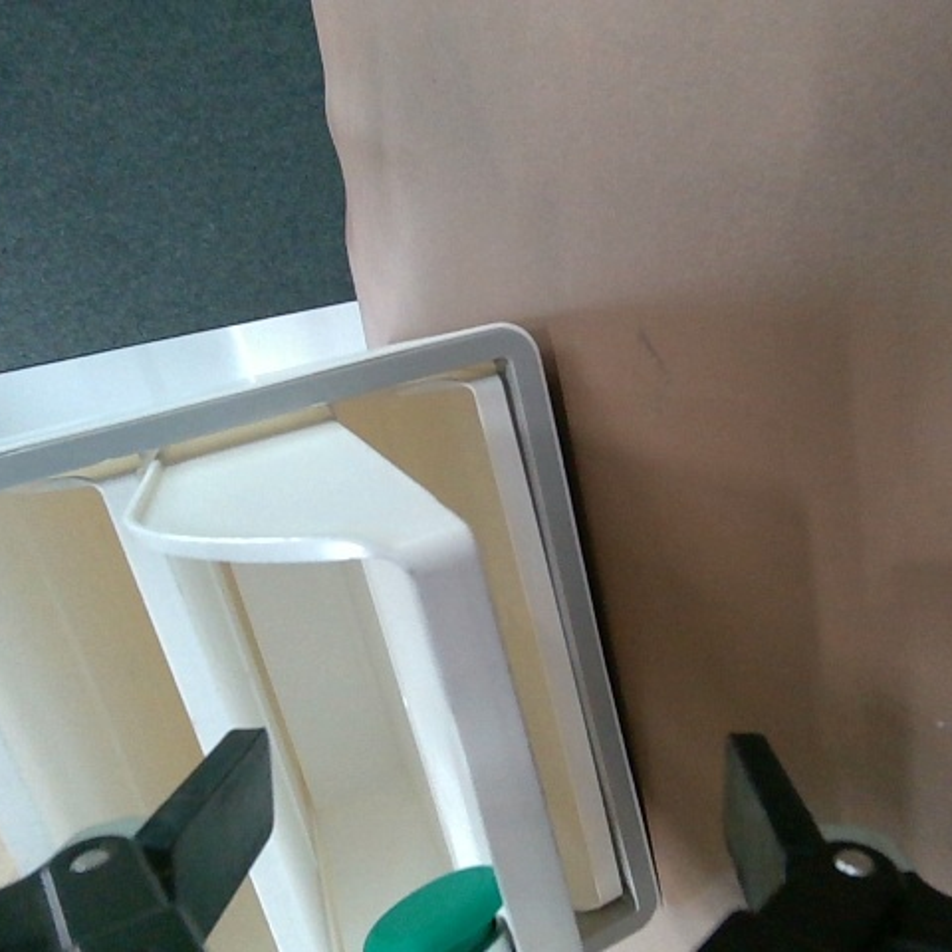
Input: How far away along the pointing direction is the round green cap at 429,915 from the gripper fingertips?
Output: ~2.4 centimetres
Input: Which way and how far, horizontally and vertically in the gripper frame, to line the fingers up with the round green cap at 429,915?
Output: left: 1.9 centimetres, down: 4.9 centimetres
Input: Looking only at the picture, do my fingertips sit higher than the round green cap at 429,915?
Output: yes
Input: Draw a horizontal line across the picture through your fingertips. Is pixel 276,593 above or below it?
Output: above
